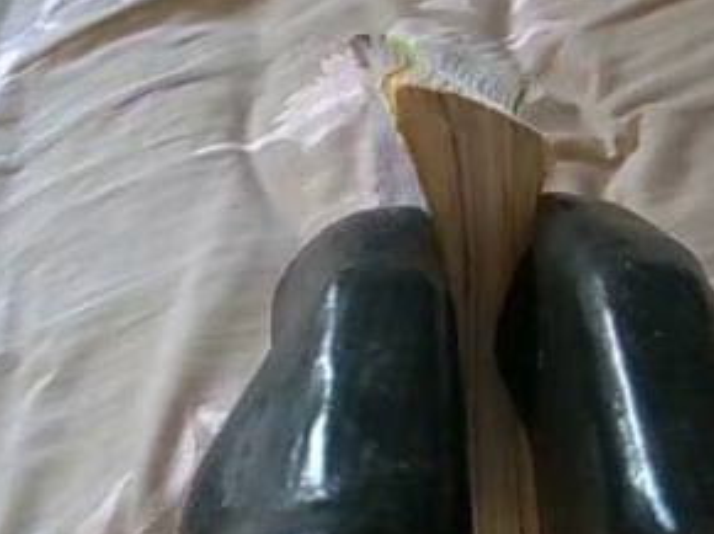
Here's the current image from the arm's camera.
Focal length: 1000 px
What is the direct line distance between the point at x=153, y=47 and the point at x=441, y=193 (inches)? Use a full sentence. The segment joining the point at x=153, y=47 and the point at x=441, y=193 has a length of 18.9 inches.
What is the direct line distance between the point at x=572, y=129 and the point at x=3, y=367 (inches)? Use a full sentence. The segment joining the point at x=572, y=129 and the point at x=3, y=367 has a length of 10.4 inches.
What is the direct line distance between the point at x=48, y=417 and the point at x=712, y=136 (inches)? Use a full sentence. The segment joining the point at x=48, y=417 and the point at x=712, y=136 has a length of 11.5 inches.
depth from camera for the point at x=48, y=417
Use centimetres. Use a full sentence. The estimated depth of the point at x=48, y=417 from the camera is 41.0 centimetres.
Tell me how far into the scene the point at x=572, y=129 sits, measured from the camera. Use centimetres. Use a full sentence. The distance from the camera to the point at x=572, y=129 is 40.9 centimetres.
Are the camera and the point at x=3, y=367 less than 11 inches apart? no
